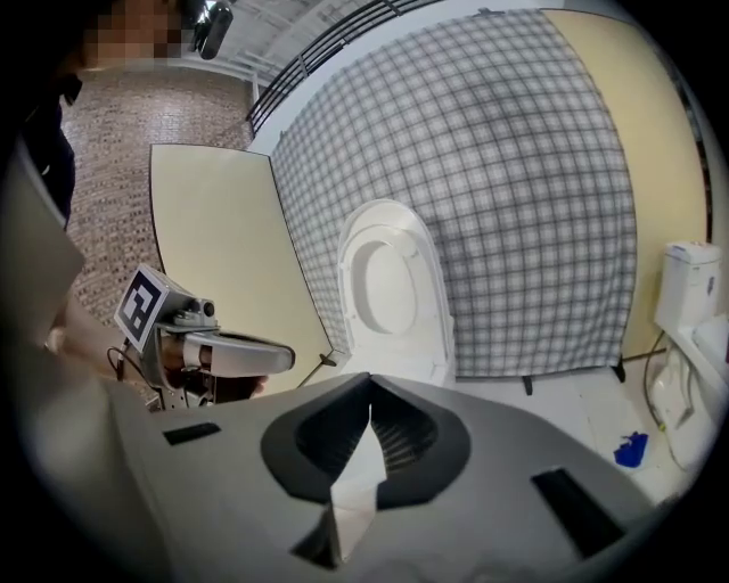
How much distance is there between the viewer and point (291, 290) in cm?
122.9

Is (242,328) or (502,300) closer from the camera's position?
(502,300)

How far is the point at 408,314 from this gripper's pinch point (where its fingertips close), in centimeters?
46.1

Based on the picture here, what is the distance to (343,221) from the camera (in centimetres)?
87.4

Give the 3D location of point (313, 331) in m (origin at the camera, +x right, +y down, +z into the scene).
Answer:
(-0.424, 0.351, 1.351)

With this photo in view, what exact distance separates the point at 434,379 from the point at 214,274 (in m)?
1.19

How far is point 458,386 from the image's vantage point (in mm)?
787

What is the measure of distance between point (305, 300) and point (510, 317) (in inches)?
51.94

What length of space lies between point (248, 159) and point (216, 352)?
4.979 feet

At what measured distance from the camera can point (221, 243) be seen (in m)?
0.84

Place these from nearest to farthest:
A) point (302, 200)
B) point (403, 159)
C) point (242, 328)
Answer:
point (403, 159)
point (242, 328)
point (302, 200)

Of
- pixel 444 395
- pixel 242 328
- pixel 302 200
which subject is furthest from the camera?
pixel 302 200

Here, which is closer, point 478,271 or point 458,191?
point 458,191

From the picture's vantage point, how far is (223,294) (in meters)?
0.84

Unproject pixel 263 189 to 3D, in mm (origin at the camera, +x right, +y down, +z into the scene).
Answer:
(-760, -743, 1066)

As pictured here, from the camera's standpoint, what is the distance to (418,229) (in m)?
0.46

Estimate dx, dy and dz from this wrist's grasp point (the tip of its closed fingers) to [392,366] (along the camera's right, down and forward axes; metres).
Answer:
(0.098, 0.209, 0.444)

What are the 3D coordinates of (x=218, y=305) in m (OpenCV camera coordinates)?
(-0.848, 0.096, 0.807)

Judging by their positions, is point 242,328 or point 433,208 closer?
point 433,208

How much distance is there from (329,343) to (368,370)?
0.96m

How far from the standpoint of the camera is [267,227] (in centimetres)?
110.0

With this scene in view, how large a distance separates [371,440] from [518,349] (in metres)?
0.74

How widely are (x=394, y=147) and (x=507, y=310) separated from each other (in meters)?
0.82

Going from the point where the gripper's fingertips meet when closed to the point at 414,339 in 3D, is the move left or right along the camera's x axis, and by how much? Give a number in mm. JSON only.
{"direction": "right", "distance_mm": 164}

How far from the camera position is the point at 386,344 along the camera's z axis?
23.42 inches

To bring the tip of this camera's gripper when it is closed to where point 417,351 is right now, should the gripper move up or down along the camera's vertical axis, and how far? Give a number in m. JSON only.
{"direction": "down", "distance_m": 0.153}

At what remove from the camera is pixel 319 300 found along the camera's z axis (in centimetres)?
132.4
